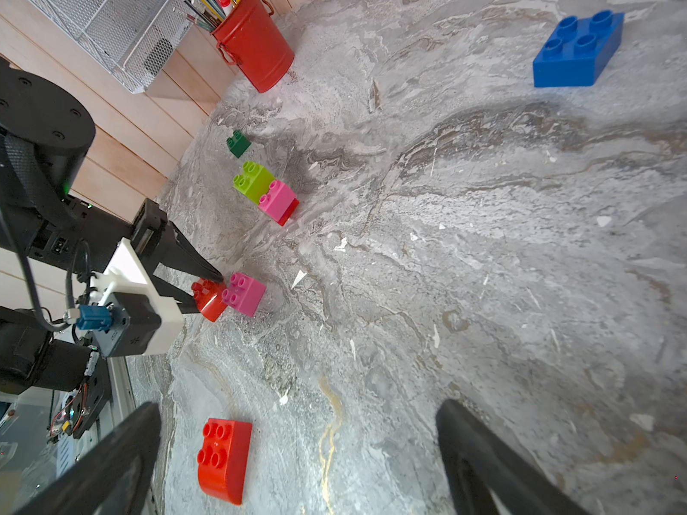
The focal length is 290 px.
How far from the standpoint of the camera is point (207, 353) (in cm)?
28.8

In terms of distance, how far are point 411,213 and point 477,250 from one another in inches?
2.21

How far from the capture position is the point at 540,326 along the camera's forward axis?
16.4 centimetres

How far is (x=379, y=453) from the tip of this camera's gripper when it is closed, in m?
0.10

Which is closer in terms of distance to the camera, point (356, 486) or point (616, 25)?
point (356, 486)

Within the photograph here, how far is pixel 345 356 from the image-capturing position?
0.21 metres

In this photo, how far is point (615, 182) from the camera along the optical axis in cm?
17.6

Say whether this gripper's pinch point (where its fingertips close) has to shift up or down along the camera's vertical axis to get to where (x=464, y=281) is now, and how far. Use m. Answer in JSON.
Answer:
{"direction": "up", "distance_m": 0.036}

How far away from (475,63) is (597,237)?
178 mm

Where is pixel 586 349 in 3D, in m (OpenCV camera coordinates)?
(0.110, 0.039, 0.152)

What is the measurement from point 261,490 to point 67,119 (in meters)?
0.27

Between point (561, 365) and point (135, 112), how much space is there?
0.77 meters

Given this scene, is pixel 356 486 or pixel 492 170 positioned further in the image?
pixel 492 170

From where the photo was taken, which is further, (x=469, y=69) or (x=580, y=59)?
(x=469, y=69)

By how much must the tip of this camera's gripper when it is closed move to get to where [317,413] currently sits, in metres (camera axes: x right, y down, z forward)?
(-0.005, 0.052, 0.106)

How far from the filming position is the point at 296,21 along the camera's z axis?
590mm

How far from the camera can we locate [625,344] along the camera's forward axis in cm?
14.6

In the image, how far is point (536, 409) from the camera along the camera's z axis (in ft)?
0.49

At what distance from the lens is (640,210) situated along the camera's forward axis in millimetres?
165

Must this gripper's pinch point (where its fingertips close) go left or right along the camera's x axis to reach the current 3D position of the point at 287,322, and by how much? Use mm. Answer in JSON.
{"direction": "left", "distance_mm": 37}

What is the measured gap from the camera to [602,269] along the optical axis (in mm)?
162

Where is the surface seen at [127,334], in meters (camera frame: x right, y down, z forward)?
(-0.137, 0.046, 0.164)

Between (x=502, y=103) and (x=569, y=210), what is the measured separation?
0.10 meters

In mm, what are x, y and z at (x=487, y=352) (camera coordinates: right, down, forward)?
(76, 48, 170)

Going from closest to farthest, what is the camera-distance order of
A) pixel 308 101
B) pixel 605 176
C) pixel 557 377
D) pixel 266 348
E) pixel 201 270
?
pixel 557 377 < pixel 605 176 < pixel 266 348 < pixel 201 270 < pixel 308 101

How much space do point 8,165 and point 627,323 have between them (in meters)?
0.35

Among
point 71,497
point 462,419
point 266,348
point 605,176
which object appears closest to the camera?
point 71,497
